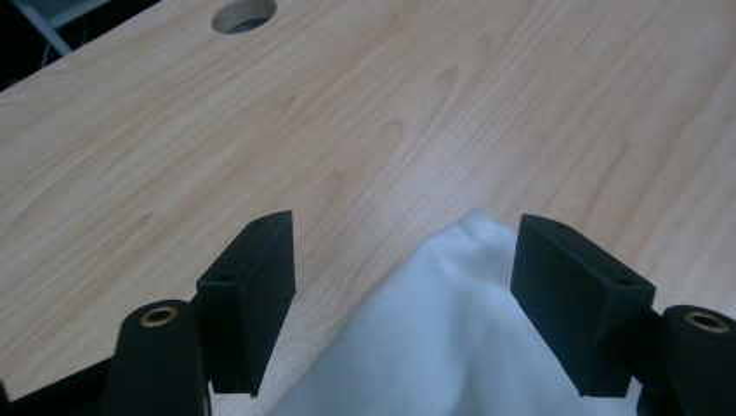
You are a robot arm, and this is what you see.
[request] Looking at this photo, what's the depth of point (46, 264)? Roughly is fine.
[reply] 7 inches.
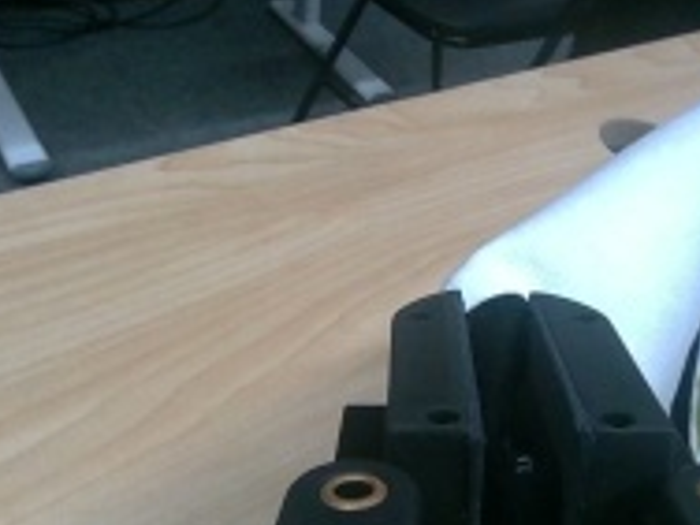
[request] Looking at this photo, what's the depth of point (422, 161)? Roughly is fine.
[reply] 15 inches.
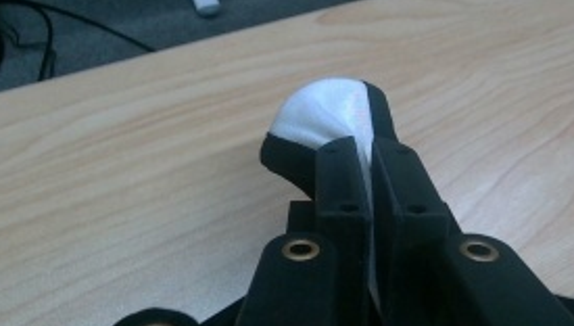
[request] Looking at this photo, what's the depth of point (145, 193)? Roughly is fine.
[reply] 6 inches.
